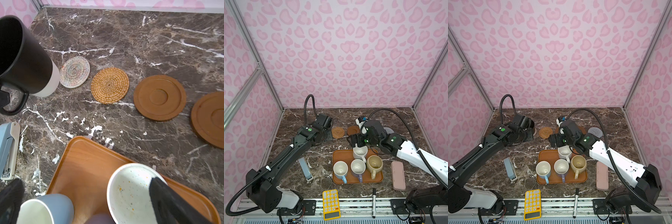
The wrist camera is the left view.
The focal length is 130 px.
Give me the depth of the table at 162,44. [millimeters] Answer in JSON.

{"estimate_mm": 391}

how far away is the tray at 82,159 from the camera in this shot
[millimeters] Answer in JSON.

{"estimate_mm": 315}

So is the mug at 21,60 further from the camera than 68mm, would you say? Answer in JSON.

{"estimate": true}

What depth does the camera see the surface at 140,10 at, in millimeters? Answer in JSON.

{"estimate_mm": 449}

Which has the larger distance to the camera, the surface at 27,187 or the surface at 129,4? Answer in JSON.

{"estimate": "surface at 129,4"}

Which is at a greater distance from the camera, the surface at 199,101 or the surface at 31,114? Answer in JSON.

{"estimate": "surface at 31,114"}

